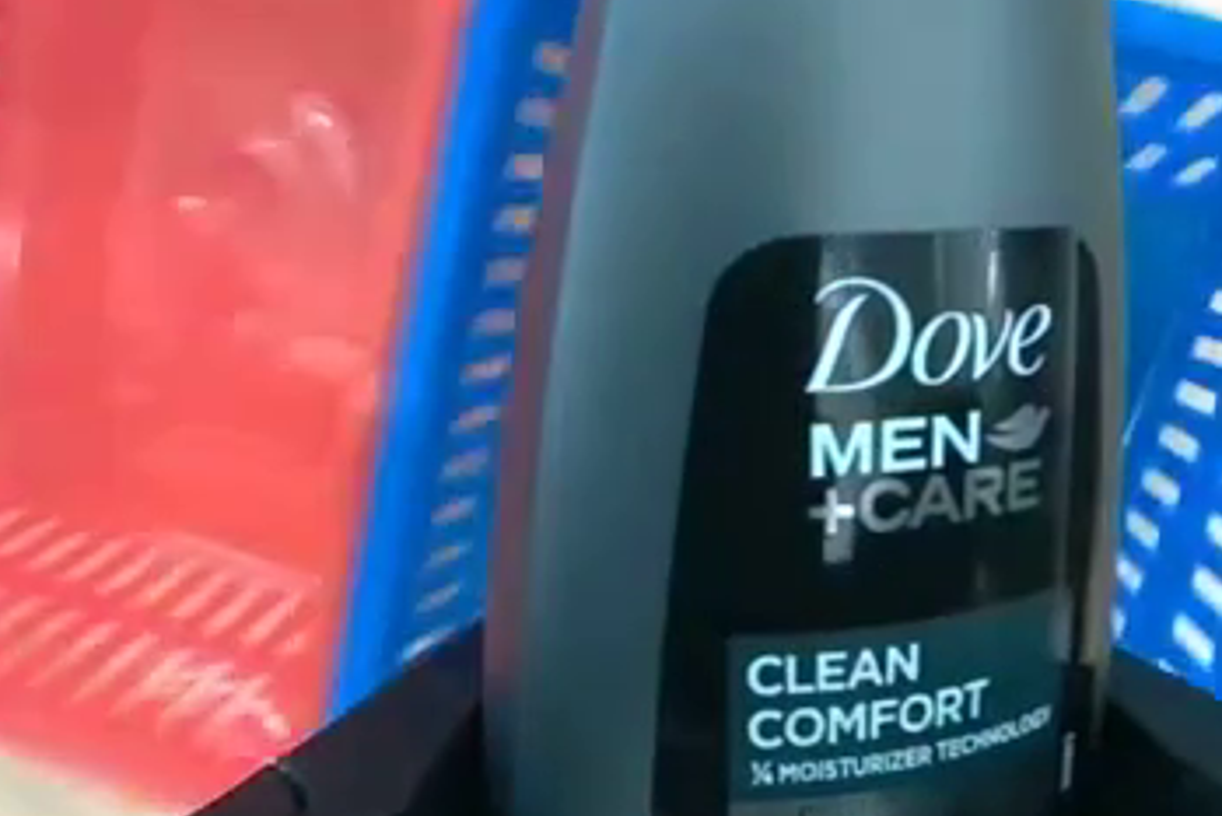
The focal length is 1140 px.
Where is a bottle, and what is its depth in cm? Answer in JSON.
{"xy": [810, 492], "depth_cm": 6.6}
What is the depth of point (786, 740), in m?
0.069
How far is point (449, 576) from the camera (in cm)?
16.1
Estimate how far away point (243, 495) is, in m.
0.213
